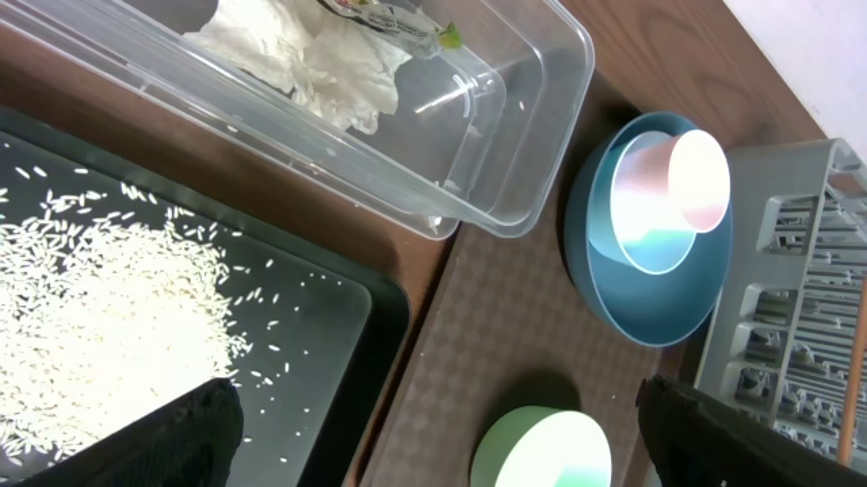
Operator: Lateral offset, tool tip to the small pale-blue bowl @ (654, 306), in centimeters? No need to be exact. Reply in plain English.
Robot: Measured sideways from the fingers, the position of the small pale-blue bowl @ (654, 306) is 21cm to the right.
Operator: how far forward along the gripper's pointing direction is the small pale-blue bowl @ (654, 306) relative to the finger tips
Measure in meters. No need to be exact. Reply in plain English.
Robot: Depth-wise, along the approach, the small pale-blue bowl @ (654, 306) lies in front of the fingers by 0.27m.
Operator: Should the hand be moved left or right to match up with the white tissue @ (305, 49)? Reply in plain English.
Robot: With respect to the fingers, the white tissue @ (305, 49) is located on the left.
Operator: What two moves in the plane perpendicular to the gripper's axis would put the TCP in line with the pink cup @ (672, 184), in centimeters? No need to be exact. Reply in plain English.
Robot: The in-plane displacement from the gripper axis to the pink cup @ (672, 184) amounts to 17cm to the right and 3cm down.
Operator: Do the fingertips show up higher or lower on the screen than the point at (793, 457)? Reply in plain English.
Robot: The fingertips are higher in the image.
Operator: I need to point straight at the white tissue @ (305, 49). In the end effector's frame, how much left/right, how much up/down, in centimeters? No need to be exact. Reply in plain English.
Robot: In the tool frame, pointing the fingers straight at the white tissue @ (305, 49) calls for a shift of 7cm to the left and 6cm up.
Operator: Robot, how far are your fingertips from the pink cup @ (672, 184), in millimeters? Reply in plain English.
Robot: Measured from the fingertips, the pink cup @ (672, 184) is 285mm away.
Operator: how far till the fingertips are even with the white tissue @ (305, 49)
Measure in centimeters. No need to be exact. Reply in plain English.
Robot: Projected onto the approach axis, the distance from the fingertips to the white tissue @ (305, 49) comes to 19cm.
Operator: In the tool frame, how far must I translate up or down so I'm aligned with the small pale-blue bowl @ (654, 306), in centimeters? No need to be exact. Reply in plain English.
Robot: The up/down offset of the small pale-blue bowl @ (654, 306) from the tool axis, in the gripper's own frame, is 16cm down.
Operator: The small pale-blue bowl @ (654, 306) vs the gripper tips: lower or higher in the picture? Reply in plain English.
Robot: The small pale-blue bowl @ (654, 306) is higher in the picture.
